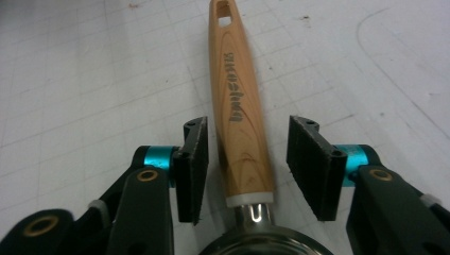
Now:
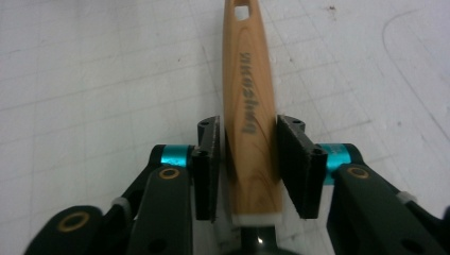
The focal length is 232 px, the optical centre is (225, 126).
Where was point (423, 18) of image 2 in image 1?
[395, 15]
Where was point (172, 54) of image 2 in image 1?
[160, 77]
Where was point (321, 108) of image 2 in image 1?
[302, 109]
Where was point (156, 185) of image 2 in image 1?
[134, 187]
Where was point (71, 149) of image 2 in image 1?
[72, 171]
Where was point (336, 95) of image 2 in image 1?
[317, 94]
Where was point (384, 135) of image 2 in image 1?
[368, 127]
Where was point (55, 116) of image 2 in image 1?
[58, 143]
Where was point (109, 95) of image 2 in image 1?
[105, 119]
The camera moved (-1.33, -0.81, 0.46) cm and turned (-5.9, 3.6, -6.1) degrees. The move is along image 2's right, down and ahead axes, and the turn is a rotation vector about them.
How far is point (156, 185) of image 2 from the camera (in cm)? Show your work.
Same point in image 1: (134, 187)
Lens distortion: small
Corrected for the turn = (134, 187) rotated by (5.9, -3.6, 6.1) degrees = (114, 153)
Shift in x = 114 − 156 = -42 px
Pixels from centre = 114 − 225 = -111 px
Depth = (focal length × move right − pixels from centre × move ahead) / shift = (232 × (-1.33) − (-111) × 0.46) / (-42) = (-308.56 − (-51.06)) / (-42) = -257.5 / (-42) = 6.1 cm
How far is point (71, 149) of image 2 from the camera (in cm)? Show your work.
Same point in image 1: (72, 171)
Lens distortion: small
Corrected for the turn = (72, 171) rotated by (5.9, -3.6, 6.1) degrees = (49, 130)
Shift in x = 49 − 71 = -22 px
Pixels from centre = 49 − 225 = -176 px
Depth = (focal length × move right − pixels from centre × move ahead) / shift = (232 × (-1.33) − (-176) × 0.46) / (-22) = (-308.56 − (-80.96)) / (-22) = -227.6 / (-22) = 10.3 cm
